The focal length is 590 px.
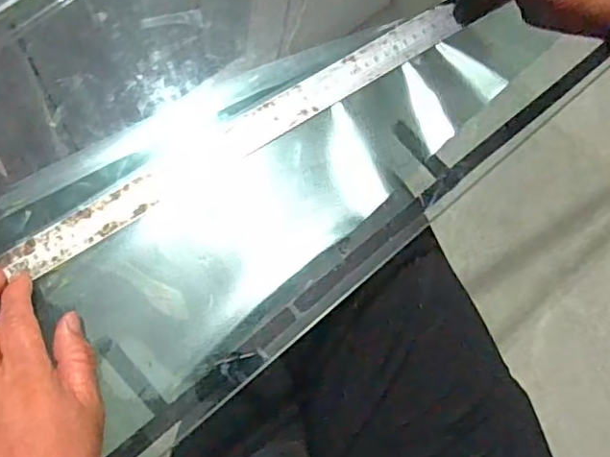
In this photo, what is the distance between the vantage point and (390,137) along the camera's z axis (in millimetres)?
486

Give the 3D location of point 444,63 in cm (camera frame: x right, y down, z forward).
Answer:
(11.1, -13.7, 50.2)

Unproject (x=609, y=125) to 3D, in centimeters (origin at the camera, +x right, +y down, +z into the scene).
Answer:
(64.0, -22.6, 136.4)

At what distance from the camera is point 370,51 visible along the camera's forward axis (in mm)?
491

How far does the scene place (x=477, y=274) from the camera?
4.228ft

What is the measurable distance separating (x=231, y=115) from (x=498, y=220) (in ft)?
3.099

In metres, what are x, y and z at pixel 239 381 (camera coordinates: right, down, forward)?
(-0.048, 0.107, 0.418)

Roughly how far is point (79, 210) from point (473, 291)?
3.310 feet

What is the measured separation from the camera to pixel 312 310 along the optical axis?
44.1 centimetres

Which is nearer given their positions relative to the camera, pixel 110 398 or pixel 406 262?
pixel 110 398

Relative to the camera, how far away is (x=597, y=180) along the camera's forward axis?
4.236 ft

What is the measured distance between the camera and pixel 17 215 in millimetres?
414

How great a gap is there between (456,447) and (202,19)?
0.395 meters

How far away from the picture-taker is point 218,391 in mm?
416

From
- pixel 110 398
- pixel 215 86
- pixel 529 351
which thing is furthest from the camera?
pixel 529 351

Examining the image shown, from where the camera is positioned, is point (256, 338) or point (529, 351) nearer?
point (256, 338)

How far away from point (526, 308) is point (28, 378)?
3.676 ft

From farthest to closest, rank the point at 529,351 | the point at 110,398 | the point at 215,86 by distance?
1. the point at 529,351
2. the point at 215,86
3. the point at 110,398

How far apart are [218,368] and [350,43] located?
0.279m

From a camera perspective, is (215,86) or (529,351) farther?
(529,351)

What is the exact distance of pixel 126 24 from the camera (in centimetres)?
46.6

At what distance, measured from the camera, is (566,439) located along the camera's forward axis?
1.240 meters

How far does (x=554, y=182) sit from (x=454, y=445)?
92.2cm
